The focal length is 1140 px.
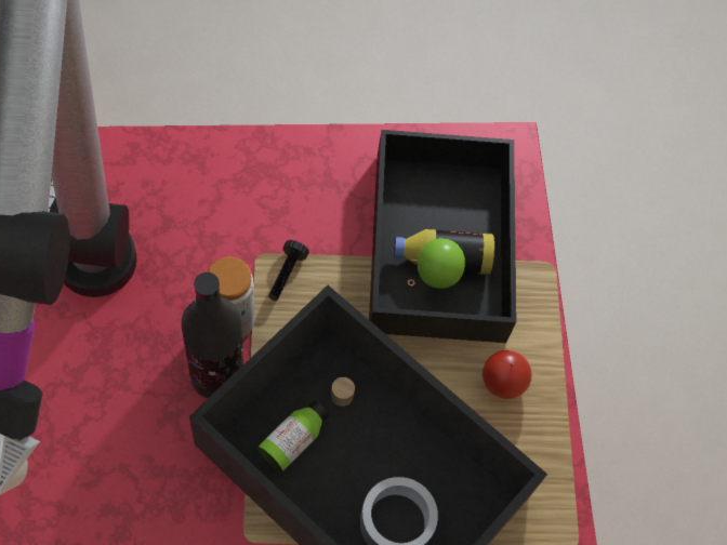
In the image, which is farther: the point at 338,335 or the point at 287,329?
the point at 338,335

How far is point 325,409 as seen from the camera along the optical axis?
1552 mm

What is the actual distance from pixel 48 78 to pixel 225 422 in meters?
0.60

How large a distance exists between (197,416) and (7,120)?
502mm

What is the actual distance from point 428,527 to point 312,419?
21.0 centimetres

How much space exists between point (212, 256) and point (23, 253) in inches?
25.16

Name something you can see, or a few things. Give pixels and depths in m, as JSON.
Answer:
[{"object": "bottle", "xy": [211, 336], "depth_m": 1.408}, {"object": "bolt", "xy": [293, 254], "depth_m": 1.667}]

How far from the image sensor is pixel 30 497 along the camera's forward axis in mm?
1510

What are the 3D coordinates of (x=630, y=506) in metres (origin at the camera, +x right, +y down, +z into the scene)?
(0.542, 0.477, 2.347)

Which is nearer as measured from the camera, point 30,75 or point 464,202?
point 30,75

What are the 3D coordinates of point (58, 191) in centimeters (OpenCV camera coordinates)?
(-39.5, -10.5, 147.0)

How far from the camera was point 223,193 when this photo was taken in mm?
1735

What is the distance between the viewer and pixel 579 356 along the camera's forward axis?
2484 mm

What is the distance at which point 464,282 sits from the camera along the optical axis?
169.2 cm

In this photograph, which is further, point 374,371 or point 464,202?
point 464,202

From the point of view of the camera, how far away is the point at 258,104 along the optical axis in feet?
8.89

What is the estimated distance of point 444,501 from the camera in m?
1.55

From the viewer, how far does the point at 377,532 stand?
1472 mm
